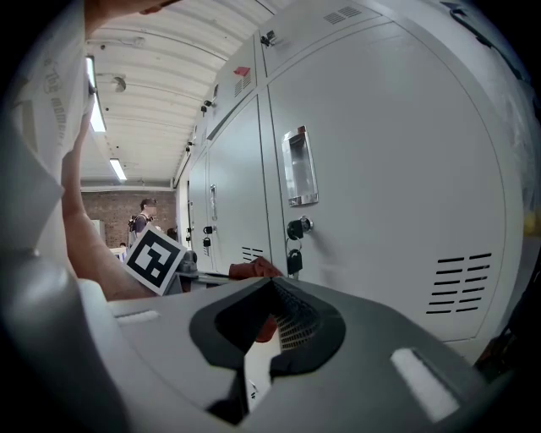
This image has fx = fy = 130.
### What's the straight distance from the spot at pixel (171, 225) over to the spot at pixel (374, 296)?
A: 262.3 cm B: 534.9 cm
B

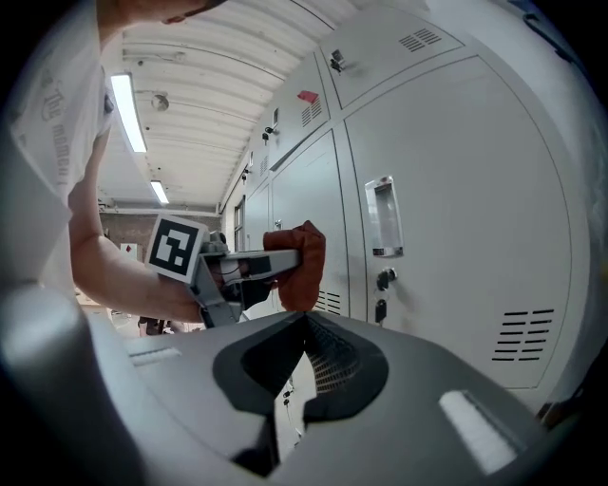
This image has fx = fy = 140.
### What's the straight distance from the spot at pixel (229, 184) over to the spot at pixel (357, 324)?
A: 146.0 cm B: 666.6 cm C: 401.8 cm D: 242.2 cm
C

